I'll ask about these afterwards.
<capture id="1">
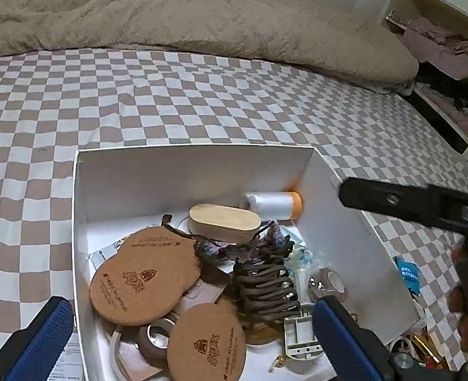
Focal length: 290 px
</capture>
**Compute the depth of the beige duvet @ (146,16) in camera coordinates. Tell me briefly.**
Maybe 749 millimetres.

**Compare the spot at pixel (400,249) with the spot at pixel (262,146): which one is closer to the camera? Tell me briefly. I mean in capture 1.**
Pretty sure it's the spot at pixel (262,146).

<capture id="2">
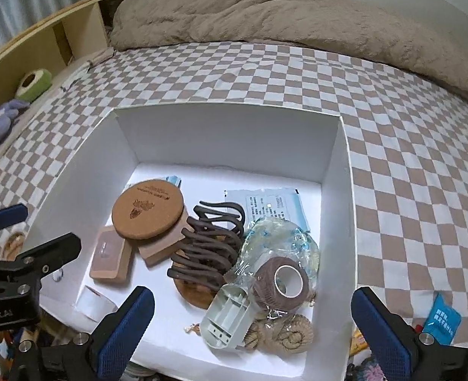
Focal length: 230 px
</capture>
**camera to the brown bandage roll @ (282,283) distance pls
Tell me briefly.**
Roughly 184 millimetres from the viewpoint.

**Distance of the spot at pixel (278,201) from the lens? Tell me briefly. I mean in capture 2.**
297 millimetres from the camera.

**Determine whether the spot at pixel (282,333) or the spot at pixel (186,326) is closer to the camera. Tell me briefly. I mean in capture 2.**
The spot at pixel (282,333).

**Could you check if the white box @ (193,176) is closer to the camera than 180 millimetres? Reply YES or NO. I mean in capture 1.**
NO.

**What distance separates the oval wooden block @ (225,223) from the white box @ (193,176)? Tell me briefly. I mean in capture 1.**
That's roughly 71 millimetres.

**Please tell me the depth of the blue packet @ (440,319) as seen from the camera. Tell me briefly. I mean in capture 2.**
Around 164 millimetres.

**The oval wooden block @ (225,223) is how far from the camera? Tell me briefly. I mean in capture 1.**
It's about 360 millimetres away.

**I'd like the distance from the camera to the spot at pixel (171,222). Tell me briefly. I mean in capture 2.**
It's about 268 millimetres away.

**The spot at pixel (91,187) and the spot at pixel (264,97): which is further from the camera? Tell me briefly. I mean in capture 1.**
The spot at pixel (264,97) is the more distant one.

